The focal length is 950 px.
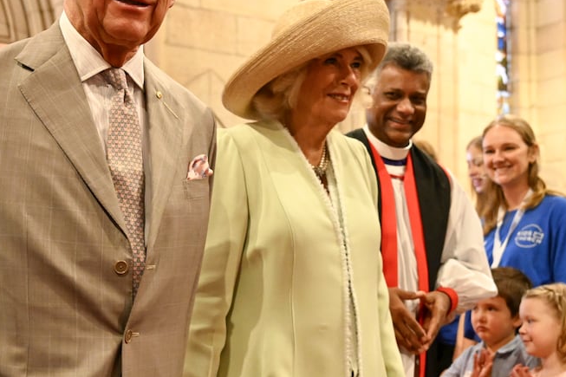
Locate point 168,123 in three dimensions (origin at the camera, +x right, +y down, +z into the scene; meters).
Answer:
(-0.22, -0.13, 1.86)

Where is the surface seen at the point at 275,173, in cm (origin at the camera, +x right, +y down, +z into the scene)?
(-2, -3, 229)

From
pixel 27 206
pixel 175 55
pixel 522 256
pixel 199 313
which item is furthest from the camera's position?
pixel 175 55

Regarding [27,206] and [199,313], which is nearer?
[27,206]

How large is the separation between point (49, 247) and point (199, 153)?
1.41ft

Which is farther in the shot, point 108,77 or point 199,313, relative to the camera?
point 199,313

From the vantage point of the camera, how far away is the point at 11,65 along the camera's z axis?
171cm

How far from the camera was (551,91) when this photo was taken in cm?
1064

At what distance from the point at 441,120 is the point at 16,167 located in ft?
21.5

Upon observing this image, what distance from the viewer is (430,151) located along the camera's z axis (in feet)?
11.6

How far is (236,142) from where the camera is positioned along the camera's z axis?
91.4 inches

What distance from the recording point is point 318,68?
7.69 ft

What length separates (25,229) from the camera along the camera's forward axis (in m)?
1.60

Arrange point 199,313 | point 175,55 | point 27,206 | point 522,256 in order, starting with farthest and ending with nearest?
point 175,55 → point 522,256 → point 199,313 → point 27,206

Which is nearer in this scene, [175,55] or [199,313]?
[199,313]

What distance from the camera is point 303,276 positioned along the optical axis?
222 centimetres

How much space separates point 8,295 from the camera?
5.23ft

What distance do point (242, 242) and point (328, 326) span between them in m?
0.28

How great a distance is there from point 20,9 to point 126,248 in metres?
6.01

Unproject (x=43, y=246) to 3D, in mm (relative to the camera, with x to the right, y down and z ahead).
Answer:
(-403, 98, 1597)

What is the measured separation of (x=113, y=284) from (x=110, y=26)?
1.55 ft

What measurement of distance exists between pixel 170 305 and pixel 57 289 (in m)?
0.23

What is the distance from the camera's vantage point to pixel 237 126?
2394mm
